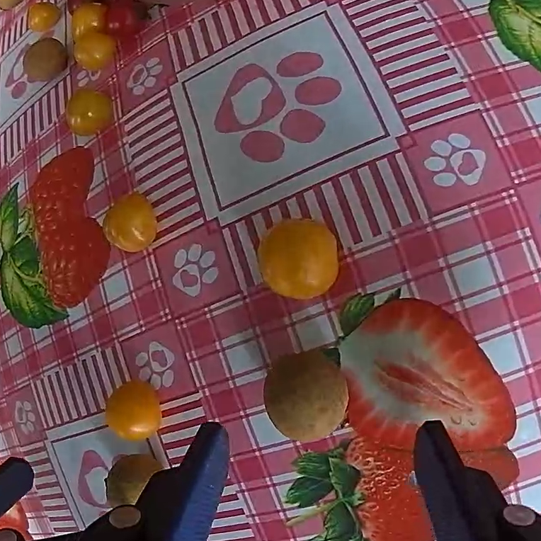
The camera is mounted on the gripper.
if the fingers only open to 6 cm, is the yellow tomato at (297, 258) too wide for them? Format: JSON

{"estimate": false}

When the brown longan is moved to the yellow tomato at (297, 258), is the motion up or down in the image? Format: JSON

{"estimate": "up"}

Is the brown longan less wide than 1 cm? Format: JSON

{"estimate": false}

